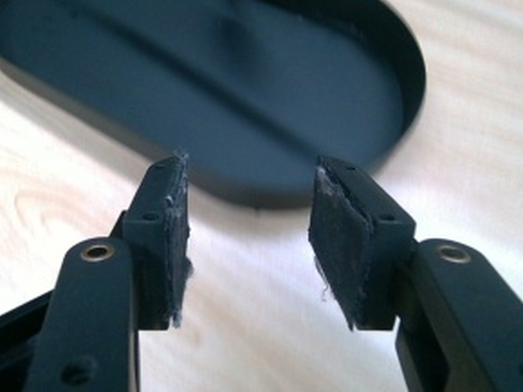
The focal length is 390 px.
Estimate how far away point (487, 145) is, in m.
0.21
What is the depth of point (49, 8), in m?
0.28
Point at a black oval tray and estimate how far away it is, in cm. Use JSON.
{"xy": [237, 62], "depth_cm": 24.7}
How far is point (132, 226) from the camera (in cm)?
7.5
